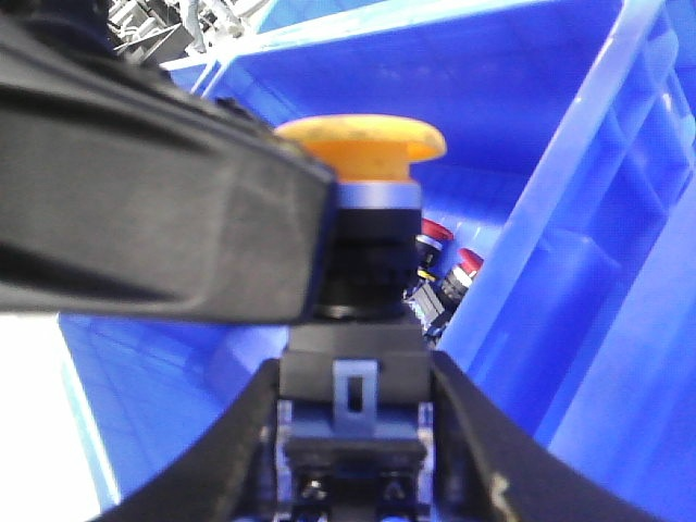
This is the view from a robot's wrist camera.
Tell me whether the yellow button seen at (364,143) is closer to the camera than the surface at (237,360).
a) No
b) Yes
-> b
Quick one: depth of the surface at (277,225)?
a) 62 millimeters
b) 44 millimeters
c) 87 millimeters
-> c
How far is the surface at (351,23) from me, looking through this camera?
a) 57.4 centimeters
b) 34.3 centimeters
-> b
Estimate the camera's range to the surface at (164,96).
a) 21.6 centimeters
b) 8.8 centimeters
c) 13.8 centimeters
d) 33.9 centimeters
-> b
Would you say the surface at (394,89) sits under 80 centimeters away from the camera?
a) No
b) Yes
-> b
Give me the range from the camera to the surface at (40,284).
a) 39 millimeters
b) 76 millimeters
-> b
